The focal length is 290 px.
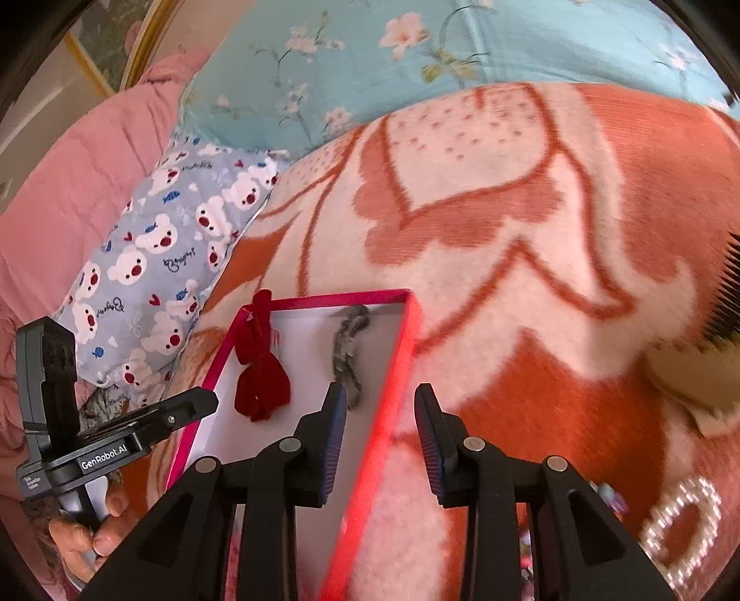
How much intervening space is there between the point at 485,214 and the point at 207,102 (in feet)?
1.886

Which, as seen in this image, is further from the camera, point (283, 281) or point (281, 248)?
point (281, 248)

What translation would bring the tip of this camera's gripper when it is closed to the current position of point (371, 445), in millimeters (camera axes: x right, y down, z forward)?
(-3, 31, 13)

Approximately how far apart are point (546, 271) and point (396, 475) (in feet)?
0.562

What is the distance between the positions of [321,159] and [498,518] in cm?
45.8

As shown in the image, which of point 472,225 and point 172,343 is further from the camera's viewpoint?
point 172,343

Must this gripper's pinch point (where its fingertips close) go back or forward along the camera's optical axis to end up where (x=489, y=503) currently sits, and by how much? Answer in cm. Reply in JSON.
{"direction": "back", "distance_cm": 7.5}

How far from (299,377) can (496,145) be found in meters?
0.298

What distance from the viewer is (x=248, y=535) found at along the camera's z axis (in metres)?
0.044

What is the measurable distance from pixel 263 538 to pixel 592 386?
178 mm

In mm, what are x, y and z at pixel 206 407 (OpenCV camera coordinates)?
(-114, 61, 163)

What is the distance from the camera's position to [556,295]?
167 mm

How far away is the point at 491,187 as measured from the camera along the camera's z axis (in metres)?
0.230

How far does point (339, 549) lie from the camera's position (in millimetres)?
112

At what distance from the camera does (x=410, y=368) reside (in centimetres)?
19.0

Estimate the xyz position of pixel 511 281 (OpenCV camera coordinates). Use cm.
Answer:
(9.8, -2.7, 18.7)

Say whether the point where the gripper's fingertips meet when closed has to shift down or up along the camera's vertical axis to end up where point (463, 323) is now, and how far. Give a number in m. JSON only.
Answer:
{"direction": "up", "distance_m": 0.033}

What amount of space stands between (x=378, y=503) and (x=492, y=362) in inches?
4.41

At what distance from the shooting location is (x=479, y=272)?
202 mm

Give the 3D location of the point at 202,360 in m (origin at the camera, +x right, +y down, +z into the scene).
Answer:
(-0.234, 0.057, 0.334)

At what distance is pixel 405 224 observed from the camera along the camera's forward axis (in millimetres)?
263

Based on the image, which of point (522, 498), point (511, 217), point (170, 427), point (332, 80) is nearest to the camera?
point (522, 498)

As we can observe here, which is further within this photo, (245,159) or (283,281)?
(245,159)

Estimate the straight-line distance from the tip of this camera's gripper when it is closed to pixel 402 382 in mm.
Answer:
49

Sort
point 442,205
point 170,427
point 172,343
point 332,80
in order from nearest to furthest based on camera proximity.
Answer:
point 170,427 < point 442,205 < point 332,80 < point 172,343

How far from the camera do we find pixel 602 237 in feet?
0.536

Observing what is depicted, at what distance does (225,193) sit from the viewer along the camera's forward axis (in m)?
0.407
